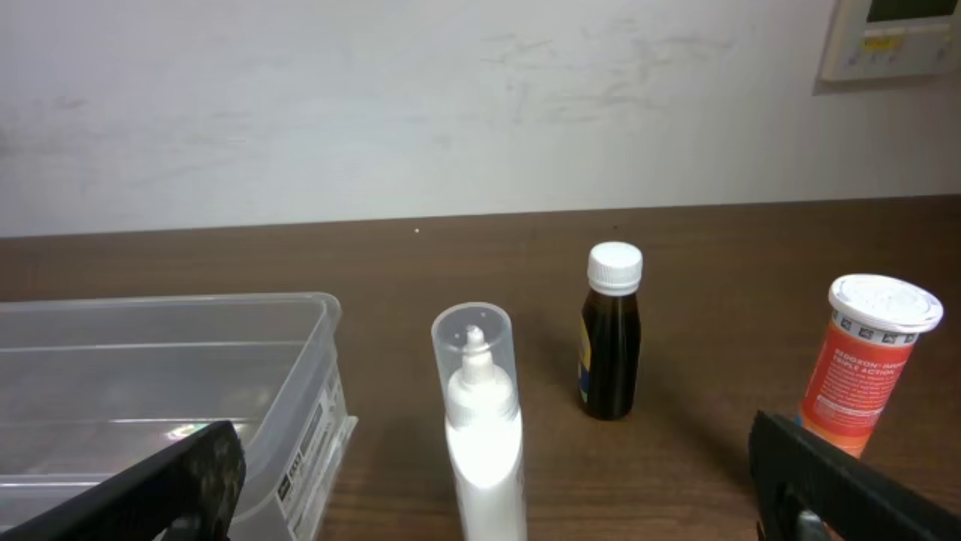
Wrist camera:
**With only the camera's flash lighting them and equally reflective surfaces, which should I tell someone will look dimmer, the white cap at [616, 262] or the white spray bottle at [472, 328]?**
the white cap

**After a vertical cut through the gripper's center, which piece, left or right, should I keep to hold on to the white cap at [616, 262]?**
right

